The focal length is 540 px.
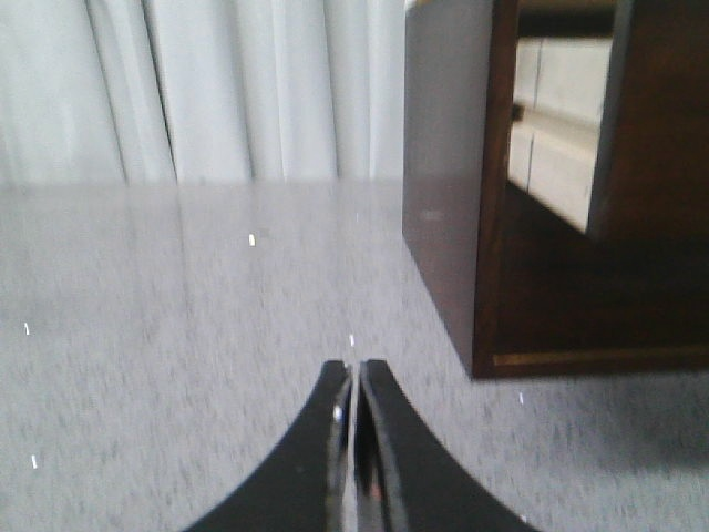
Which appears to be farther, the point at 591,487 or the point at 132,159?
the point at 132,159

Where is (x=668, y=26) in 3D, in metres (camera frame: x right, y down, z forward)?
(0.085, -0.059, 0.149)

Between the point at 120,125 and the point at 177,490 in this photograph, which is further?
the point at 120,125

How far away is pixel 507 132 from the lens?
24.6 centimetres

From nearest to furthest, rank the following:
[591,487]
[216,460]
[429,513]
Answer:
[429,513], [591,487], [216,460]

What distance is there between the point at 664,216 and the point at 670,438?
13.8 centimetres

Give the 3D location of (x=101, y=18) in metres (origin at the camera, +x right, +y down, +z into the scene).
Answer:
(-0.341, -0.303, 0.741)

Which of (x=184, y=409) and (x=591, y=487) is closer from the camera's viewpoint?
(x=591, y=487)

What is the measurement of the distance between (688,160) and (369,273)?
311mm

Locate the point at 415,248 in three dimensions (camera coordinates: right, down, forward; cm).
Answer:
(5.3, 0.4, 47.6)

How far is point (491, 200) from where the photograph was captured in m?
0.265

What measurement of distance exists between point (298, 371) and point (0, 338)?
0.699 ft

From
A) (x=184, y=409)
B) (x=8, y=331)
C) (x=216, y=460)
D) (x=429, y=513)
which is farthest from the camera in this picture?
(x=8, y=331)

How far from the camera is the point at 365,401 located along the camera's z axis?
0.308 feet

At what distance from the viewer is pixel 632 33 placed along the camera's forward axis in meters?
0.148

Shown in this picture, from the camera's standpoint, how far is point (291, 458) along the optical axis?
0.236 ft

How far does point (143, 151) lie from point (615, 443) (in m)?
0.737

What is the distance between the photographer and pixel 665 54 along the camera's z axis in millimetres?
151

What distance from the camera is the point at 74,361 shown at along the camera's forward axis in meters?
0.339

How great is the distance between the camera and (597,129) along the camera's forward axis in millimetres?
163

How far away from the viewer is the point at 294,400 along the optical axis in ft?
0.959

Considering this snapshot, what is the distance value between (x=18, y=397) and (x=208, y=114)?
1.787ft

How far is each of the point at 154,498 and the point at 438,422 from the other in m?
0.132
